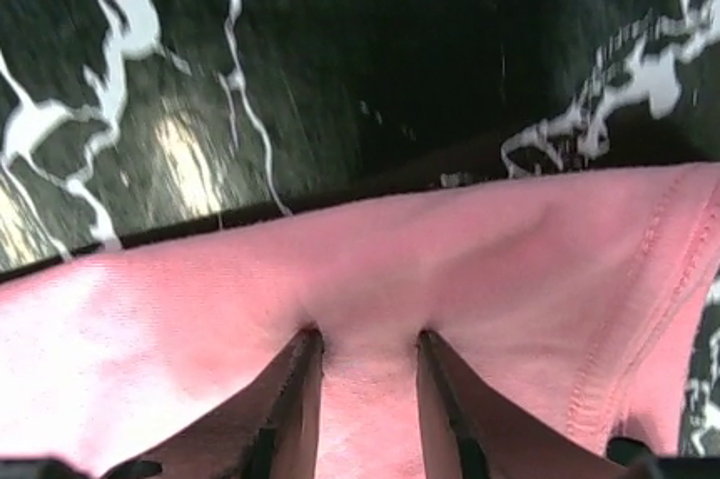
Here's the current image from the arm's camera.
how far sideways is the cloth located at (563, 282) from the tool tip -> right by 4 cm
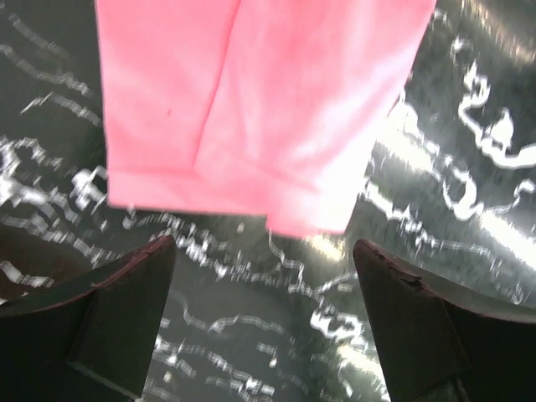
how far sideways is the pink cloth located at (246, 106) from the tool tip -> left by 1 cm
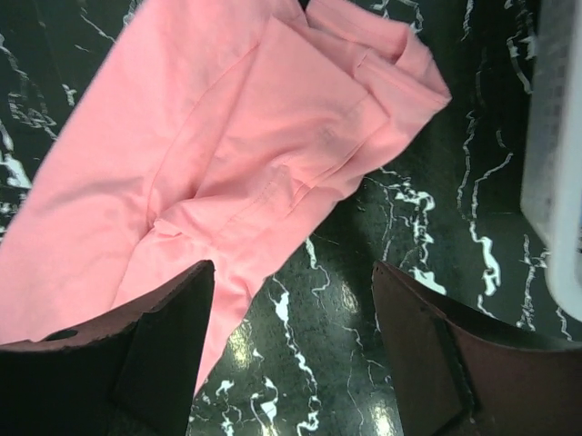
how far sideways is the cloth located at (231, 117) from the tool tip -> left by 4 cm
